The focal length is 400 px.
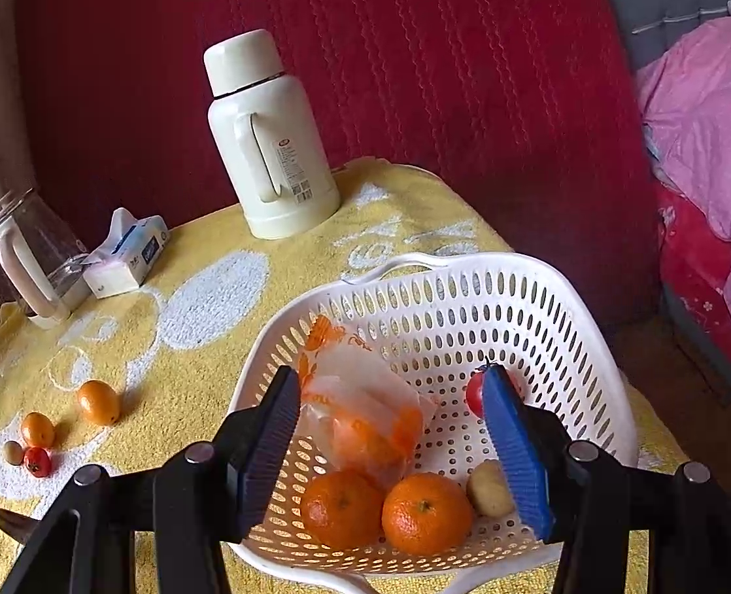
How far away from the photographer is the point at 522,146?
0.886 meters

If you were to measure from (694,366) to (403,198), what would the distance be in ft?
3.302

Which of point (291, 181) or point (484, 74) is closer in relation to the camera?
point (291, 181)

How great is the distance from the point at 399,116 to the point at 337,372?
2.736ft

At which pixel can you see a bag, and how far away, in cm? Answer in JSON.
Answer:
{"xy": [359, 408], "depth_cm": 18.5}

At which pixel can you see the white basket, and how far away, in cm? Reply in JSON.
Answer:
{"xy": [523, 290], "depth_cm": 20.7}

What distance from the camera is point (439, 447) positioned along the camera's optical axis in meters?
0.207

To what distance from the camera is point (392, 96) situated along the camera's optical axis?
2.846ft

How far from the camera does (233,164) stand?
1.422 ft

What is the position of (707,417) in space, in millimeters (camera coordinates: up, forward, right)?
(-324, 711, 860)

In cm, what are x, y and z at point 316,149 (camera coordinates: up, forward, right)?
(17.5, 45.4, -5.9)

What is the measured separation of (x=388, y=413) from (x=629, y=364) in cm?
106.7

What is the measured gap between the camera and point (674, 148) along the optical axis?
2.740ft

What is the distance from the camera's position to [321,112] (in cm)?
88.3

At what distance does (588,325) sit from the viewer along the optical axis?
0.501 feet

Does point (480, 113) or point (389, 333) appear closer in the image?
point (389, 333)

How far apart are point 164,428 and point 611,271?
1133 millimetres

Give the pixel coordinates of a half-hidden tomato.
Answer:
(477, 394)

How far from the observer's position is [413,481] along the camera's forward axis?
163 millimetres

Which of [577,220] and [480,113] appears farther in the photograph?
[577,220]
